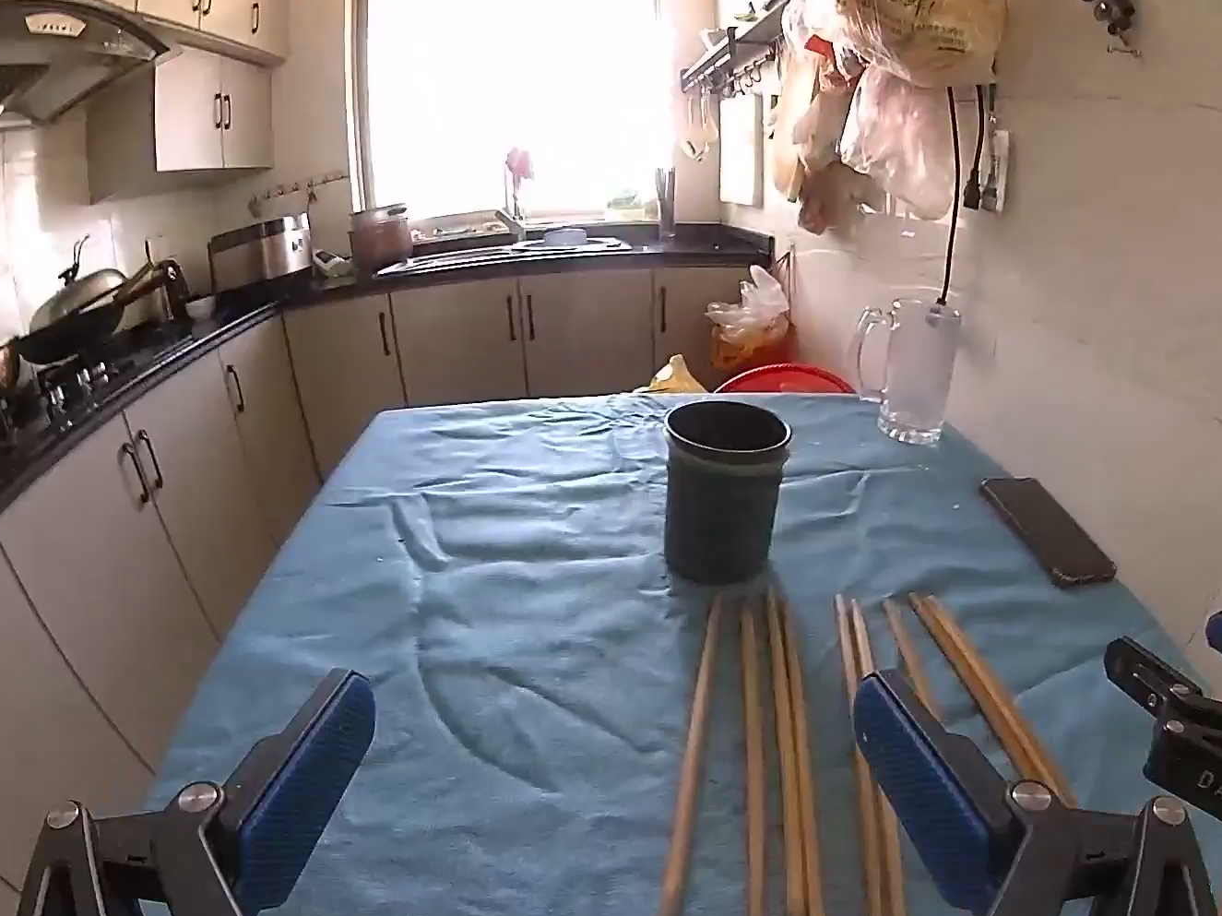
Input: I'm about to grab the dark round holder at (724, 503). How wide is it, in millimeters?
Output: 73 millimeters or so.
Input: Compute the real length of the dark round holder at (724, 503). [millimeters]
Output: 127 millimeters, roughly.
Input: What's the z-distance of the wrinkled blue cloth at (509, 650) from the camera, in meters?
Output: Estimated at 0.327 meters.
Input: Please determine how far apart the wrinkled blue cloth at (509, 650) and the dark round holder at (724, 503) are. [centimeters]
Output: approx 15.8 centimeters
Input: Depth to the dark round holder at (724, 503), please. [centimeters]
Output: Maybe 34.6 centimeters.
